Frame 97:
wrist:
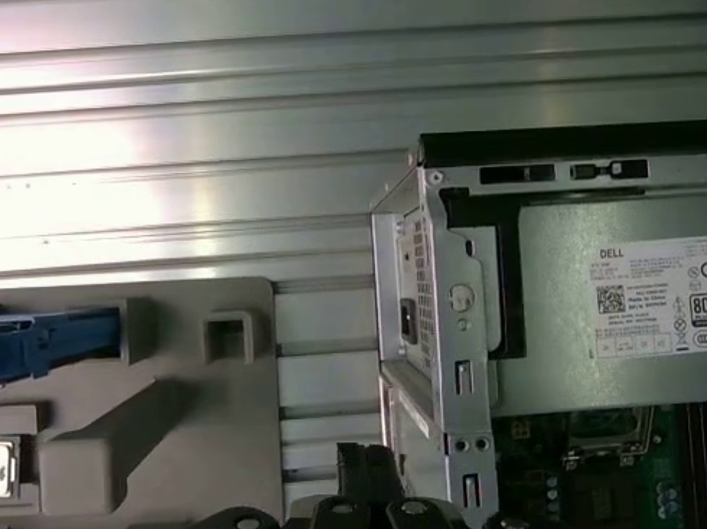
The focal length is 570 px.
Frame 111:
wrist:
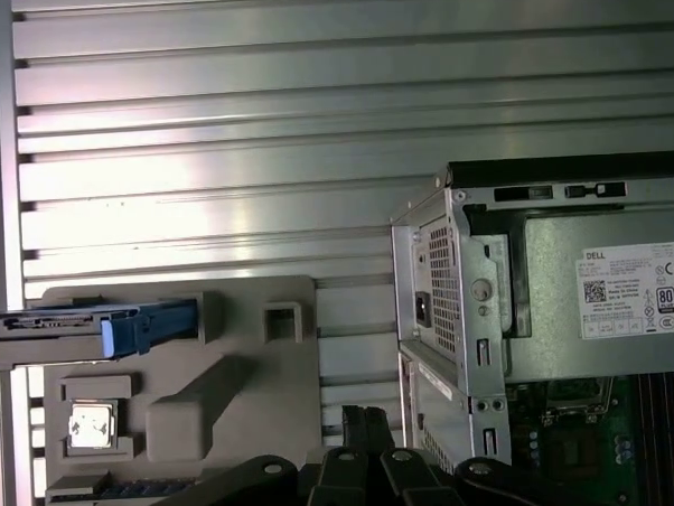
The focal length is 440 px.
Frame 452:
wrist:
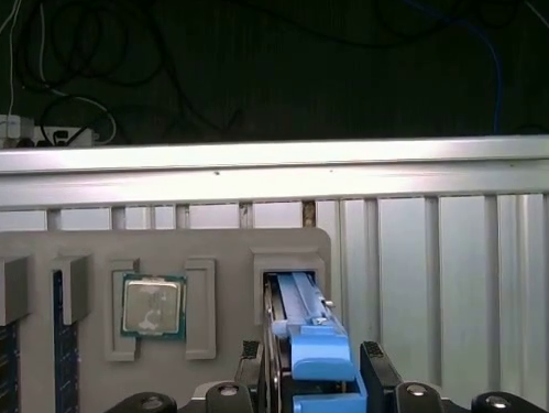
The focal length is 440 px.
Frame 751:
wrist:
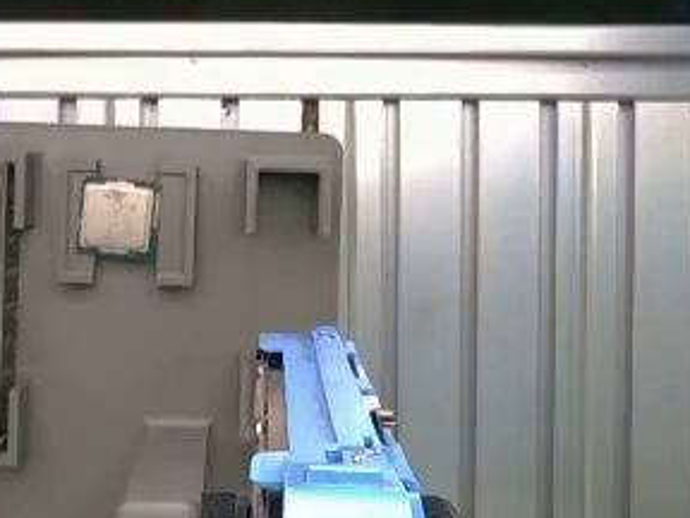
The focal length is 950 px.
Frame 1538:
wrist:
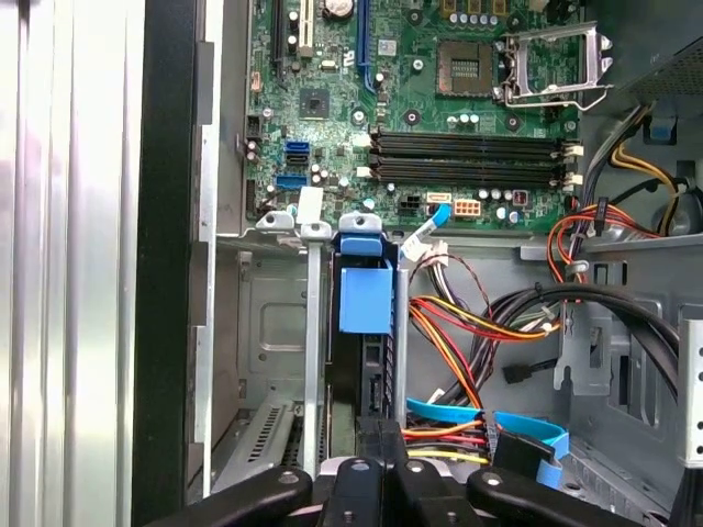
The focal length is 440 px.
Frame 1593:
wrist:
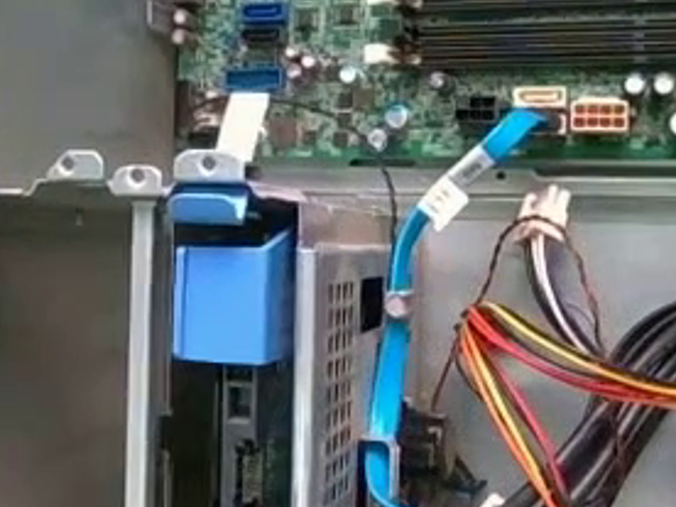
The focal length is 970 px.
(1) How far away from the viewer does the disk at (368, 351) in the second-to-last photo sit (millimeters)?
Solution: Approx. 183 mm
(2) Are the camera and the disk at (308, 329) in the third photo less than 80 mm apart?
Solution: No
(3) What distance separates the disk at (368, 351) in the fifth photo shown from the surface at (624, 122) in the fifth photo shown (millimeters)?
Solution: Approx. 273 mm
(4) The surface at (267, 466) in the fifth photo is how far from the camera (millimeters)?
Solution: Approx. 215 mm
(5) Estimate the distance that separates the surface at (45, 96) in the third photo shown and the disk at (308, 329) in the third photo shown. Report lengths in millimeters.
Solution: Approx. 1173 mm
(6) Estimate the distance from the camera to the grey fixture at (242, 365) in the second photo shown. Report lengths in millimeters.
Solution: Approx. 351 mm
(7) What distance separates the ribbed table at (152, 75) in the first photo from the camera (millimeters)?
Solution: Approx. 360 mm
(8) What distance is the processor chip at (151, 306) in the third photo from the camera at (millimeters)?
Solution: Approx. 258 mm
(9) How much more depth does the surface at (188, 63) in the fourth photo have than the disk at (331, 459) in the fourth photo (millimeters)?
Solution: Approx. 303 mm
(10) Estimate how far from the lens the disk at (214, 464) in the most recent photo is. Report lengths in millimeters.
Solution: Approx. 225 mm
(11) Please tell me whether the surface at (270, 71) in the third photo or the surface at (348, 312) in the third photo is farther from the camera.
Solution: The surface at (270, 71) in the third photo
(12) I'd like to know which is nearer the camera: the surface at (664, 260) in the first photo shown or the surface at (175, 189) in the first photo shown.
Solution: The surface at (664, 260) in the first photo shown
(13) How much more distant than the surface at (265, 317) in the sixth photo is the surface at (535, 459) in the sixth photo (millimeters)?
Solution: Approx. 65 mm
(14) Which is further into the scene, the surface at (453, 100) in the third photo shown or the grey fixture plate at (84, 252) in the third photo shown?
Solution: The surface at (453, 100) in the third photo shown
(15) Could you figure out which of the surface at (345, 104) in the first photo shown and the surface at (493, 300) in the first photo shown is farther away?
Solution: The surface at (345, 104) in the first photo shown
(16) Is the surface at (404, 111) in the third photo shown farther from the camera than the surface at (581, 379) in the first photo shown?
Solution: Yes
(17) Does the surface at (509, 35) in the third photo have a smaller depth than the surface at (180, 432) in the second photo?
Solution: No
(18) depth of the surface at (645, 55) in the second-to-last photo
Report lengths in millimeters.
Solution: Approx. 267 mm
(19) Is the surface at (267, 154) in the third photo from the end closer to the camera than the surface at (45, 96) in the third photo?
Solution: Yes
